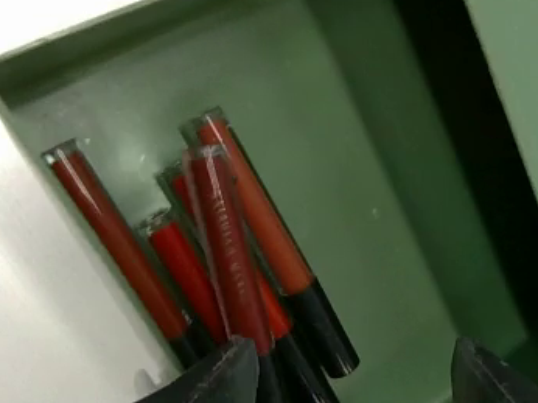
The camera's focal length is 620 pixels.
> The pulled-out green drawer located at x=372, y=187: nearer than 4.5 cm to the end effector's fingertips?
No
